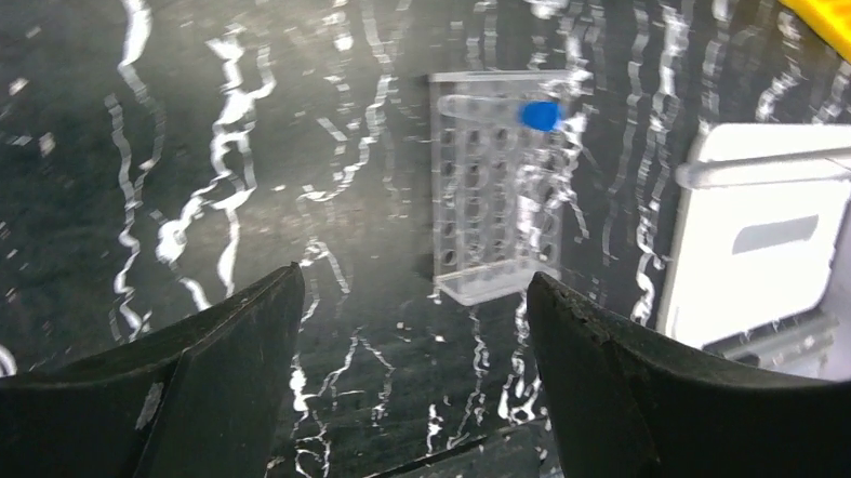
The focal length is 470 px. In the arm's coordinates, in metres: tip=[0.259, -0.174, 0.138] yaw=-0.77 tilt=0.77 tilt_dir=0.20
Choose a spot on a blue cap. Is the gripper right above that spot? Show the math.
Blue cap: at (540, 113)
Where the gripper would land: (304, 204)
Gap right in the picture ≈ 0.081 m
Gap up in the picture ≈ 0.050 m
Picture right, in the arm's axes = (cos(yaw), sin(yaw)) = (cos(-0.77), sin(-0.77)) = (0.718, -0.696)
Picture up, in the arm's axes = (-sin(yaw), cos(yaw)) = (0.696, 0.718)
Move = gap right × picture right + gap up × picture up = 0.081 × (0.718, -0.696) + 0.050 × (0.696, 0.718) = (0.093, -0.020) m
New position = tip + move = (0.259, -0.174) + (0.093, -0.020) = (0.352, -0.194) m
Distance to move = √(0.093² + (-0.020)²) = 0.095 m
Lined up (within 0.02 m)? 0.095 ≥ 0.02, so no
